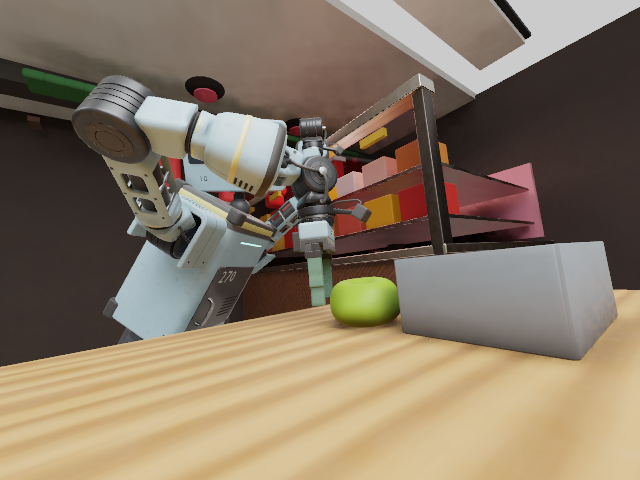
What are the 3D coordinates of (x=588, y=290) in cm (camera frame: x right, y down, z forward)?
(27.4, 5.2, 27.7)

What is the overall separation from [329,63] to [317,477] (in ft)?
11.54

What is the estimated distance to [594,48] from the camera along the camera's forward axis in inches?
115.18

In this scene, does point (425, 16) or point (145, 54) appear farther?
point (145, 54)

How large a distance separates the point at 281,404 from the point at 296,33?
10.359ft

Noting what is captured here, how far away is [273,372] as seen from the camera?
0.873ft

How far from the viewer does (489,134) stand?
12.331ft

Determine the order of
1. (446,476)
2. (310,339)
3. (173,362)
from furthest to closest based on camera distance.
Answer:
(310,339), (173,362), (446,476)

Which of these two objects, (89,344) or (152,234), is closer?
(152,234)

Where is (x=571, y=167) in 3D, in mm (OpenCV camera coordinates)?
(2858, -824, 3081)

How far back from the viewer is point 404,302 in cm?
36.3

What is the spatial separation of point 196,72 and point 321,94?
1.47 meters

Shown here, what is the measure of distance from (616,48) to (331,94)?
3.00 m

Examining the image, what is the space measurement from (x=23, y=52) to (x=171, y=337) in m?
3.73

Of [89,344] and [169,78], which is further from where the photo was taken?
[89,344]

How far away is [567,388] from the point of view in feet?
0.61

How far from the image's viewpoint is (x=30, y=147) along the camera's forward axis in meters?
3.31

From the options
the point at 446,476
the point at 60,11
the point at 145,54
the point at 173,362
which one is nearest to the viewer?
the point at 446,476

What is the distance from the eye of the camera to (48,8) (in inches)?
84.40

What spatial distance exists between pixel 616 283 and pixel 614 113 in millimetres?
1762

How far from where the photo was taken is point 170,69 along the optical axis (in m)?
2.87

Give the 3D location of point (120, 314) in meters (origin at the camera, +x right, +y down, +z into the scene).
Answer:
(-0.581, 0.217, 0.789)

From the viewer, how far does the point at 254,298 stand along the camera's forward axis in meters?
3.84
